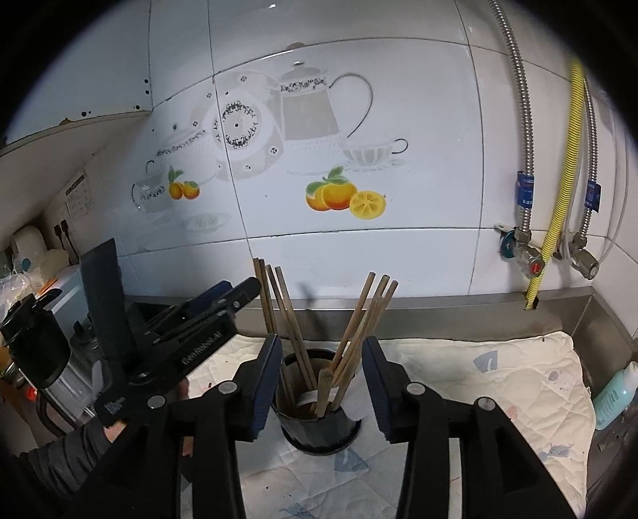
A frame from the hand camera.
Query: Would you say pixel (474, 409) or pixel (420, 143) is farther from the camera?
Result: pixel (420, 143)
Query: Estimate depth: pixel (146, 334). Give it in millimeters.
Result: 168
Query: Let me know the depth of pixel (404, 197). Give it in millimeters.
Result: 278
